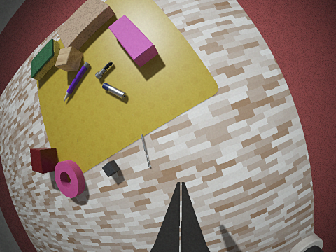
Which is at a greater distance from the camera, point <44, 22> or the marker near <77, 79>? Point <44, 22>
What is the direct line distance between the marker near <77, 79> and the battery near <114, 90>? About 9.2 centimetres
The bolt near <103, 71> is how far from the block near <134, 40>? About 7.1 centimetres
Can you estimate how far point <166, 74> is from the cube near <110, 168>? About 15.9 centimetres
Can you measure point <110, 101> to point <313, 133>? About 125.4 centimetres
